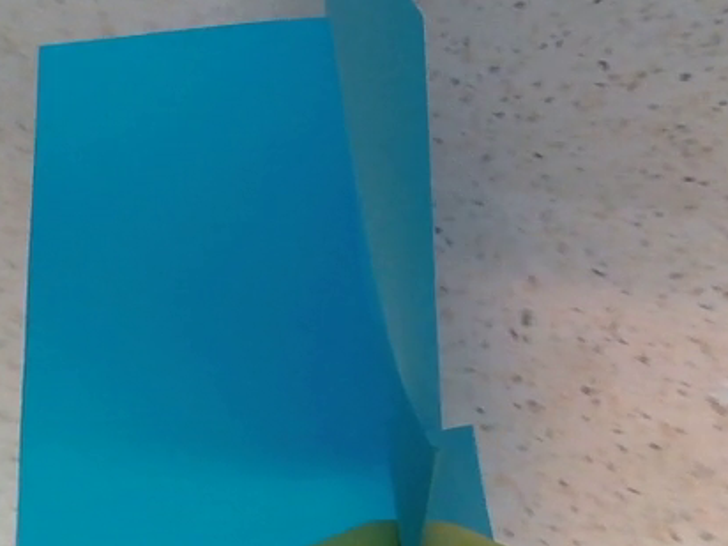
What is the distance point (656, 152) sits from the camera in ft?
0.707

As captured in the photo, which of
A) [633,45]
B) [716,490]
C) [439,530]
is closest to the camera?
[439,530]

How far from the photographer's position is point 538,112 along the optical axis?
0.748 ft

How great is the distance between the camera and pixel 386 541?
0.265ft

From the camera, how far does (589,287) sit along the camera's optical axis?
216 millimetres

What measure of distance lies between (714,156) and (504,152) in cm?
6.6

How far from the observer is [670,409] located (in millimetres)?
204

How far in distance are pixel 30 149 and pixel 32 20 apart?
54 mm

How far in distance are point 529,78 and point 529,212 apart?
0.150 ft

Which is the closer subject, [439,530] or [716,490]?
[439,530]

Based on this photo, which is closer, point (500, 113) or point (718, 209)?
point (718, 209)

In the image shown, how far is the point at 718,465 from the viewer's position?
0.198 metres

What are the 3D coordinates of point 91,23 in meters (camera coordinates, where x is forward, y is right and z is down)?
(0.282, -0.108, -0.098)

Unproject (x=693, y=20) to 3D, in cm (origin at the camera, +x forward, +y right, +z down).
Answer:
(21.8, 10.6, -8.1)

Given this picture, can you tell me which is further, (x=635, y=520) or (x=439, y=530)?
(x=635, y=520)

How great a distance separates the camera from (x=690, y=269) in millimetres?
208

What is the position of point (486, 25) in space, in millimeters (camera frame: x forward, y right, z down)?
(237, 42, -84)

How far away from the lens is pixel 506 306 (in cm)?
22.2

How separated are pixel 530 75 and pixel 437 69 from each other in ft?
0.105

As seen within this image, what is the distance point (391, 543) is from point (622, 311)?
154mm

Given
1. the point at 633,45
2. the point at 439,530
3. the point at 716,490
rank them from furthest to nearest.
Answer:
the point at 633,45, the point at 716,490, the point at 439,530

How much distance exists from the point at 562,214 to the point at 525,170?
0.019m

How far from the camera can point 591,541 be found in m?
0.205
